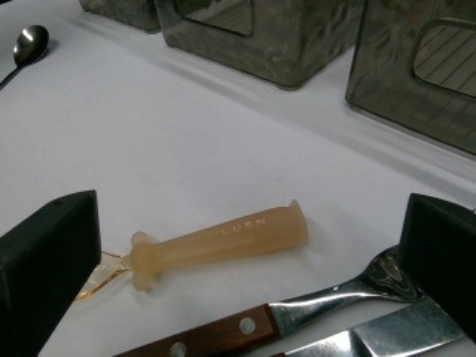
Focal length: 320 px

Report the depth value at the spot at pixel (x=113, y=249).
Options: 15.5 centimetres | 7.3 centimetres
15.5 centimetres
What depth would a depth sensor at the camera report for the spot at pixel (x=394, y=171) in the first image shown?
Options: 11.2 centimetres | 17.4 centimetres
17.4 centimetres
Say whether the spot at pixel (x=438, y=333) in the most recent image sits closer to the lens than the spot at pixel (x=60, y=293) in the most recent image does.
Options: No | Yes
No
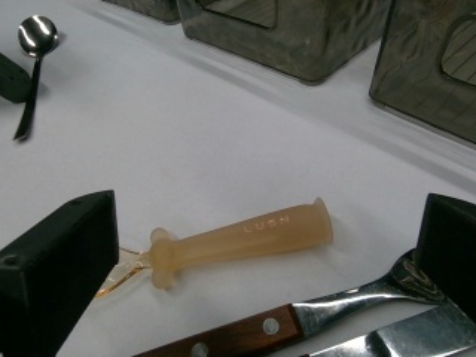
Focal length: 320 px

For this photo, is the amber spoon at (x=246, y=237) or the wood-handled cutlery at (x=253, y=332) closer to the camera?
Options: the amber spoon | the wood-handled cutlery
the wood-handled cutlery
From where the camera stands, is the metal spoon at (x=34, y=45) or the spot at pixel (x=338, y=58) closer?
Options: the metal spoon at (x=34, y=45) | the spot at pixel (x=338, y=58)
the spot at pixel (x=338, y=58)
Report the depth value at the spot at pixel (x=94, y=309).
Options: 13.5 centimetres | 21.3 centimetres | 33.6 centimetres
13.5 centimetres
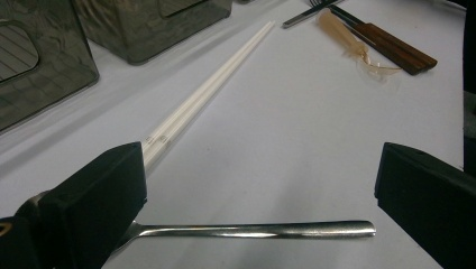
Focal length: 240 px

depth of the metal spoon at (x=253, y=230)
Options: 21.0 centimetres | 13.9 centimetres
13.9 centimetres
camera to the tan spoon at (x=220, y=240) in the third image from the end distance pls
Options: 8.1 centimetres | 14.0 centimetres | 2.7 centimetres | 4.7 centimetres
14.0 centimetres
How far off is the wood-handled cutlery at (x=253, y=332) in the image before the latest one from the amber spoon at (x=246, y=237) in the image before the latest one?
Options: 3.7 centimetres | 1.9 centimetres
3.7 centimetres
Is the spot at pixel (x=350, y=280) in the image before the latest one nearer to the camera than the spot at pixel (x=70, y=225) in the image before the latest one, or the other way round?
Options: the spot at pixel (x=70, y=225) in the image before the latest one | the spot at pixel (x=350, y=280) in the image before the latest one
the spot at pixel (x=70, y=225) in the image before the latest one
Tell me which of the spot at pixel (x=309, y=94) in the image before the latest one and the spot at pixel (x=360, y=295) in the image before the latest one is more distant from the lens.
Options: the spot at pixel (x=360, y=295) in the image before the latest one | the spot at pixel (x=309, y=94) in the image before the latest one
the spot at pixel (x=309, y=94) in the image before the latest one
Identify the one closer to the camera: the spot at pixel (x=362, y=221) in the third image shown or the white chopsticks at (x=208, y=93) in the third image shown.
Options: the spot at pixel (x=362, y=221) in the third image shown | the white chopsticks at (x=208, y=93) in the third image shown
the spot at pixel (x=362, y=221) in the third image shown
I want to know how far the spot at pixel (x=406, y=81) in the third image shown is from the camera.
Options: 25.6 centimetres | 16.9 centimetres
25.6 centimetres
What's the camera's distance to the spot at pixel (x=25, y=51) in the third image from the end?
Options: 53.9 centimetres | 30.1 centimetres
30.1 centimetres
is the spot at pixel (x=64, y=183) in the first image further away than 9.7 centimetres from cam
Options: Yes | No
Yes
